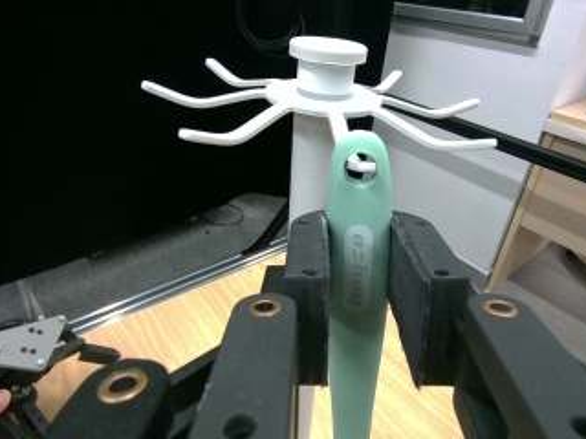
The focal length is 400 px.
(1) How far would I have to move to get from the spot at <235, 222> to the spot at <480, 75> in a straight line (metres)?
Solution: 1.239 m
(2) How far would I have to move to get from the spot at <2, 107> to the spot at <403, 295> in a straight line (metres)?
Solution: 1.379 m
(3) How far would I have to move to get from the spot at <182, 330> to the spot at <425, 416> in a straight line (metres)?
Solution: 0.347 m
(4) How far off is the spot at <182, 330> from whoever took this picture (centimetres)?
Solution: 58.2 cm
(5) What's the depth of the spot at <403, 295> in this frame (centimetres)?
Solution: 8.9 cm
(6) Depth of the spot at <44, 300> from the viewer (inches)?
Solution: 58.0 in
